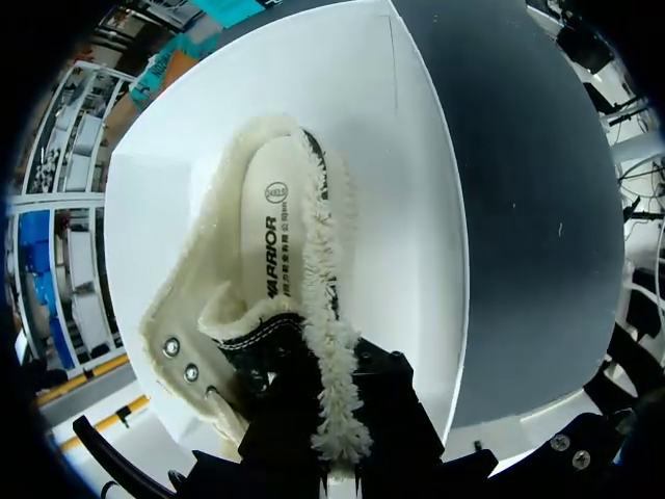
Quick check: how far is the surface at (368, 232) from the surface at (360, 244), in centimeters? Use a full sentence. The straight-line distance between the surface at (368, 232) and the surface at (360, 244) is 1.4 cm.
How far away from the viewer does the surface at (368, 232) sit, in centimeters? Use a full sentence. From where the picture was taken, the surface at (368, 232) is about 20.3 cm away.
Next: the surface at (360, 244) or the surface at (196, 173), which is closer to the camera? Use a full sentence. Out of the surface at (360, 244) and the surface at (196, 173), closest to the camera is the surface at (360, 244).
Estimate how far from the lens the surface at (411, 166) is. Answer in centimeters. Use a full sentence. The distance between the lens and the surface at (411, 166) is 18.8 cm.
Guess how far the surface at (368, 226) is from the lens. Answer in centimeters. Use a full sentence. The camera is separated from the surface at (368, 226) by 20.3 cm.
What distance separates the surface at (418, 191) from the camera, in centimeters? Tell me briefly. The surface at (418, 191) sits 19.0 cm from the camera.
